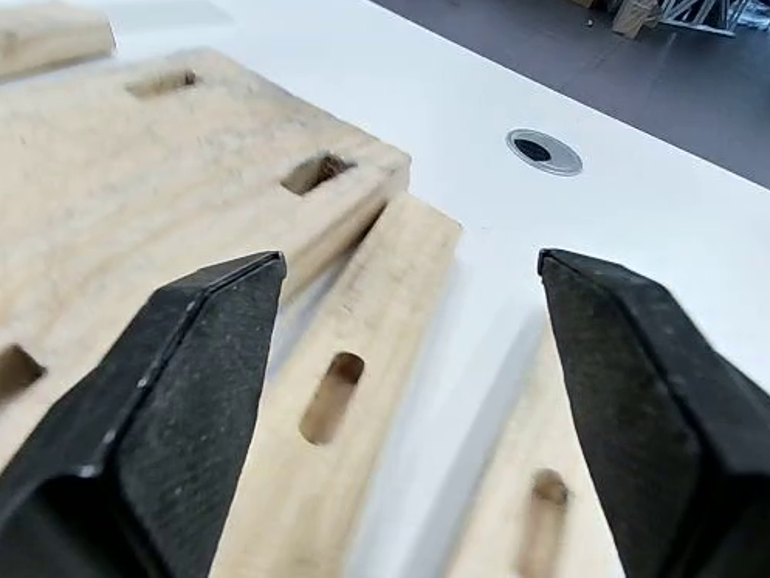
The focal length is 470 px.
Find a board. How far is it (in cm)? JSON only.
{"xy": [301, 481], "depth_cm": 11.6}
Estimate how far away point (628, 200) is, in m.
0.311
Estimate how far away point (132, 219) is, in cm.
15.5
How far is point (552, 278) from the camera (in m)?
0.098
